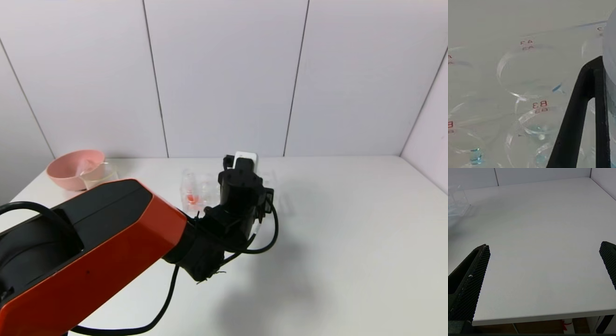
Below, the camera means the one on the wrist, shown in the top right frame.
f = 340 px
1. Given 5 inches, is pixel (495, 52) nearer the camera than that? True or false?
false
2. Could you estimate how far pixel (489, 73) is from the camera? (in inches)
10.5 inches
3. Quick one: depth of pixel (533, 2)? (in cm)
31.5 centimetres
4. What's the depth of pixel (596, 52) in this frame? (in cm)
26.6 centimetres
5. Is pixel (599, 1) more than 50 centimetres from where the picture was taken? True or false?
false
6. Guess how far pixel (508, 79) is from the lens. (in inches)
10.3 inches
